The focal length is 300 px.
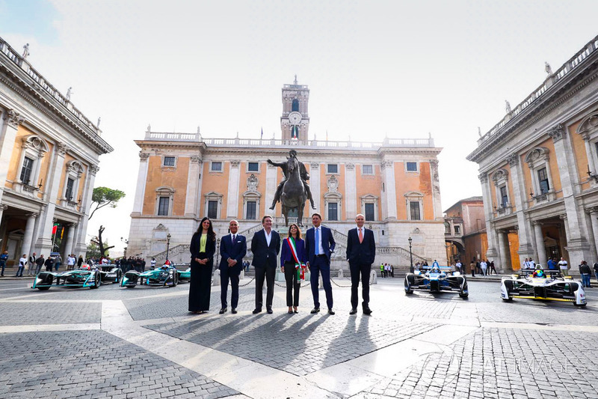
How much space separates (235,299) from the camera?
578cm

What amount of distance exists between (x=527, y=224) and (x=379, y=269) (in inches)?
496

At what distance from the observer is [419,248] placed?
3319 centimetres

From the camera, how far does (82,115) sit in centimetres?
2553

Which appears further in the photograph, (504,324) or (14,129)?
(14,129)

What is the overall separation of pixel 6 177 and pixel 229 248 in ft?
68.3

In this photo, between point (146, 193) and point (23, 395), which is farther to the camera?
point (146, 193)

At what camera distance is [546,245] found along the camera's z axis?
25.4 metres

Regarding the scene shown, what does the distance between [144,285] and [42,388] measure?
11.6 metres

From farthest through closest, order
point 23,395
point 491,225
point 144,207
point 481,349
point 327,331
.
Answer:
1. point 144,207
2. point 491,225
3. point 327,331
4. point 481,349
5. point 23,395

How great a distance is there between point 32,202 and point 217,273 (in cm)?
1630

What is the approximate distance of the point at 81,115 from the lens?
25406 mm

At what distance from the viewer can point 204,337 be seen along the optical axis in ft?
12.3

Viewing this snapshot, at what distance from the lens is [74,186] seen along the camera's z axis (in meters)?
25.1

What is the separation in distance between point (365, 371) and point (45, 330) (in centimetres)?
434

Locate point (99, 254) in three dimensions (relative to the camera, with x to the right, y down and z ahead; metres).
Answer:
(-40.34, 11.01, 60.09)

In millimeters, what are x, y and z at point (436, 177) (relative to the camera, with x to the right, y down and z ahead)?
(16481, -2590, 35594)

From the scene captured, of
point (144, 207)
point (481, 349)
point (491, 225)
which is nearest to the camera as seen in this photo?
point (481, 349)

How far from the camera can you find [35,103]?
2000 centimetres

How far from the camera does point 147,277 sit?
11.7 meters

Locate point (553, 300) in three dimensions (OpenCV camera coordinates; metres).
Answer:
(6.44, 2.55, 7.53)

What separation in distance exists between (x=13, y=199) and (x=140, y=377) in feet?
77.2

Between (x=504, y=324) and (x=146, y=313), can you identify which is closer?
(x=504, y=324)
